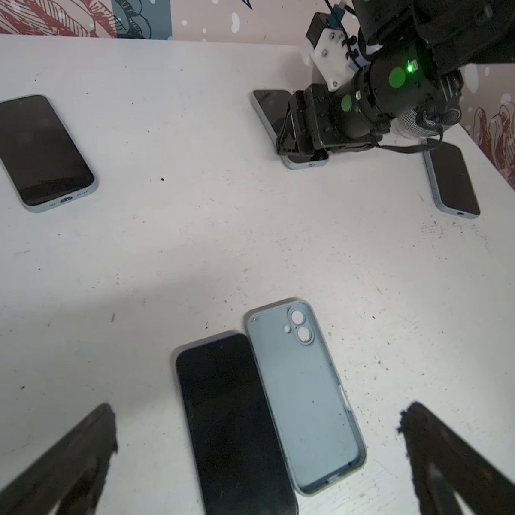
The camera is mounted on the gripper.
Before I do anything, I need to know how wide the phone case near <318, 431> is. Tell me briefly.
7.5 centimetres, roughly.

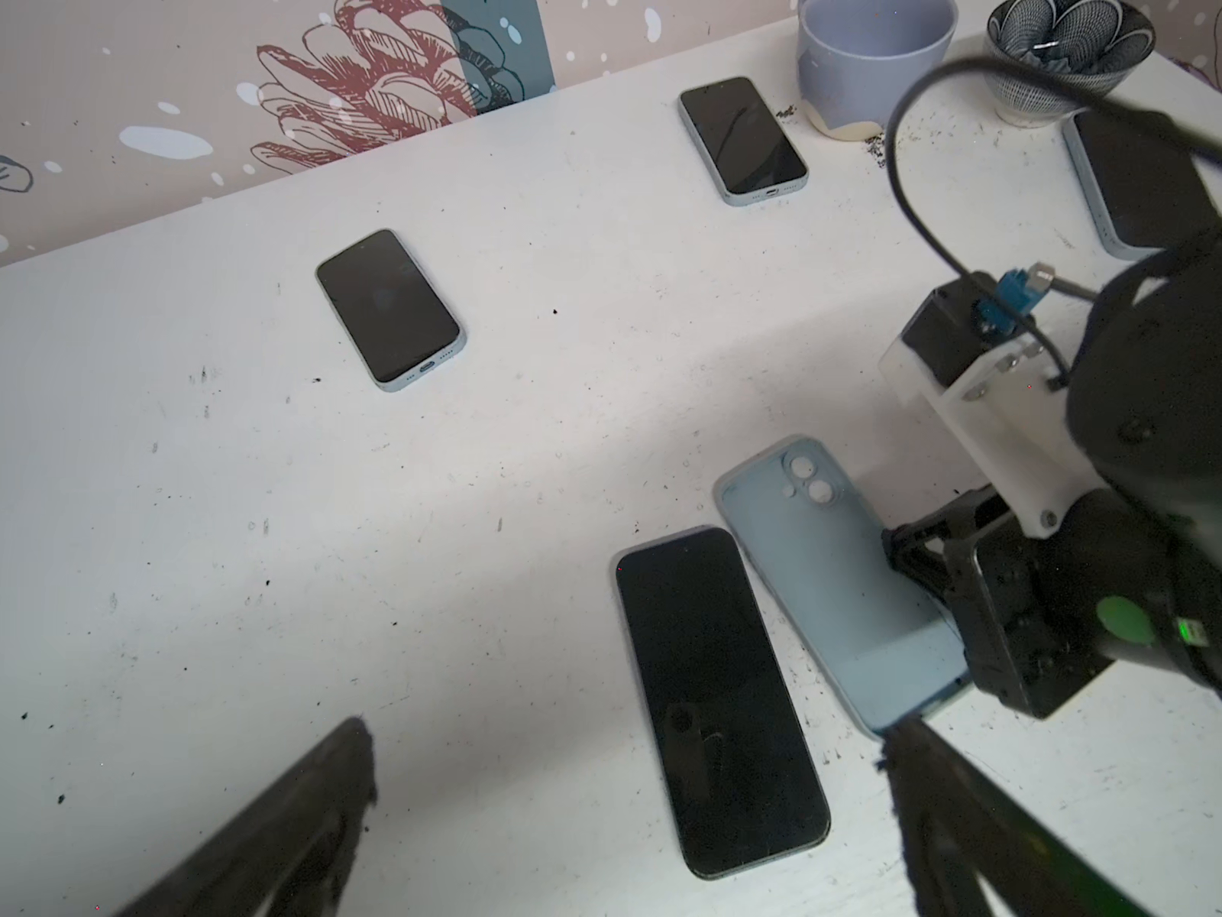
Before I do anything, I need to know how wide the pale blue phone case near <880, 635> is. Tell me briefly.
6.5 centimetres, roughly.

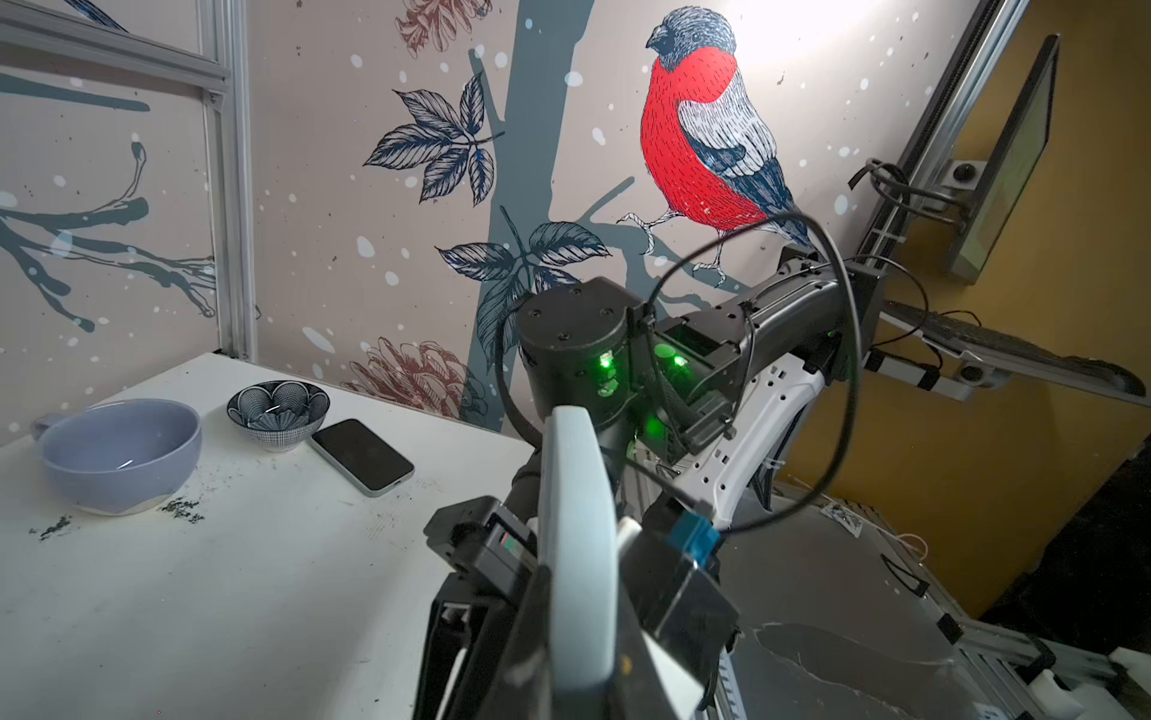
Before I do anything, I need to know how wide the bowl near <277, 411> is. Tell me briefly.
11.3 centimetres, roughly.

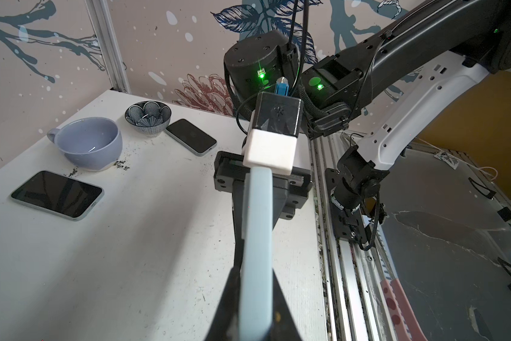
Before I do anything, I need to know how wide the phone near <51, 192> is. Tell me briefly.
7.8 centimetres, roughly.

